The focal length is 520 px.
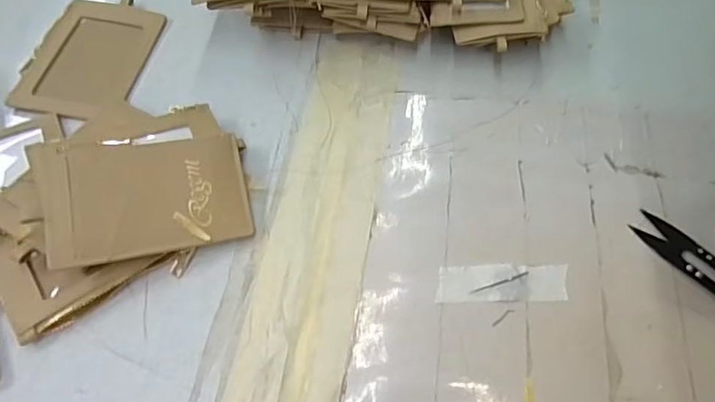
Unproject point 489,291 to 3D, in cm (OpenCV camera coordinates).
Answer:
(8.7, 5.9, 33.4)

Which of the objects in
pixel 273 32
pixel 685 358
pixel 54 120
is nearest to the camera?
pixel 685 358

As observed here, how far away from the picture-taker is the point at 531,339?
32.2 centimetres

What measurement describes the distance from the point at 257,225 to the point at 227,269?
33 mm

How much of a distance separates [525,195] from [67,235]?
287mm

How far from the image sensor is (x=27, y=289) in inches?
13.31

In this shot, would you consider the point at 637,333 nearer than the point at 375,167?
Yes

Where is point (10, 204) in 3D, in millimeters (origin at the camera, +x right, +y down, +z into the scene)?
(-204, 1, 348)

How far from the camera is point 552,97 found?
0.401m

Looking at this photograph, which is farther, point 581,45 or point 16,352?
point 581,45

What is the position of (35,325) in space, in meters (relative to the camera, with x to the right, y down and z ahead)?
(-0.178, 0.069, 0.331)

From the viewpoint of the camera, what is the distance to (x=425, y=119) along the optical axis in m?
0.396

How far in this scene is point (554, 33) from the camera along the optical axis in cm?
44.0

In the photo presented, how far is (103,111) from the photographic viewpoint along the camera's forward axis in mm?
393

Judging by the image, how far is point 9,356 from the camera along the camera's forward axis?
33.0cm

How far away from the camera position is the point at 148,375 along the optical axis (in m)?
0.323

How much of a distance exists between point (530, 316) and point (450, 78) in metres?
0.200

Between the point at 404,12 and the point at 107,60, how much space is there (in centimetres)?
23.1

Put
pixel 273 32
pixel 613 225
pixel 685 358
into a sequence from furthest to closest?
pixel 273 32, pixel 613 225, pixel 685 358

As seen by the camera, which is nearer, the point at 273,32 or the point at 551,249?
the point at 551,249

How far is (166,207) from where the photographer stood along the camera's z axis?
344 mm

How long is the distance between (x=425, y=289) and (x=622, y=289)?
0.131 m

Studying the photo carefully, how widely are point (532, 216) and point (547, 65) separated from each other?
0.493ft
